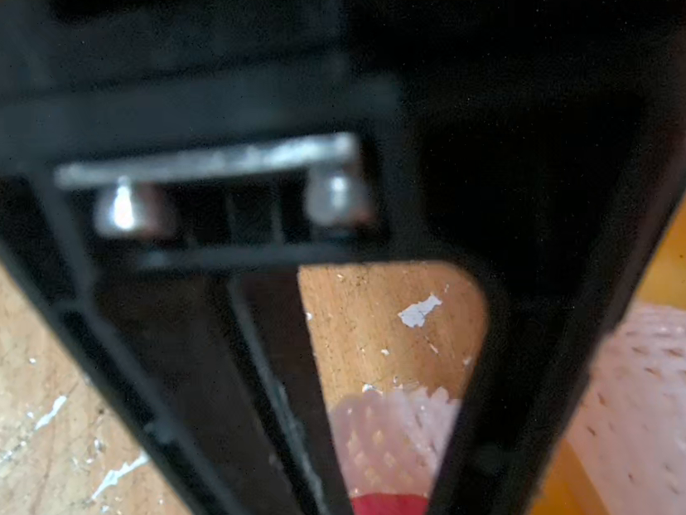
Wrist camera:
Of the two, point (x=4, y=115) and point (x=64, y=437), the farther is point (x=64, y=437).
Depth-wise, point (x=18, y=489) exceeds point (x=9, y=83) by 13 centimetres.
Of the two, point (x=77, y=440) and point (x=161, y=455), the one nearest the camera is point (x=161, y=455).
Point (x=84, y=221) appears at a camera distance of 5 centimetres.
distance from point (x=18, y=489) to point (x=4, y=115) is roughly 17 centimetres
Measured point to point, point (x=84, y=221) and point (x=77, y=440) are 16 centimetres apart.
